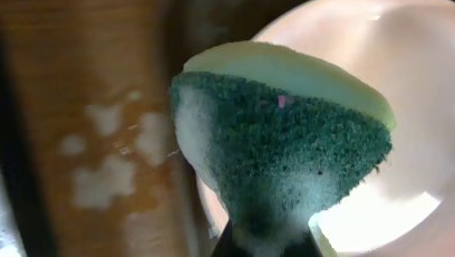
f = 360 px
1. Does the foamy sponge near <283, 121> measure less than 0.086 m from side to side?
Yes.
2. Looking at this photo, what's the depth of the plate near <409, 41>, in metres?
It's 0.202 m away.
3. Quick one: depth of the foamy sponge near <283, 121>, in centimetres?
Roughly 7.3 cm.
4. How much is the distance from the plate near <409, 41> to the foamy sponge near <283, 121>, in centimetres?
Just about 15.2 cm.
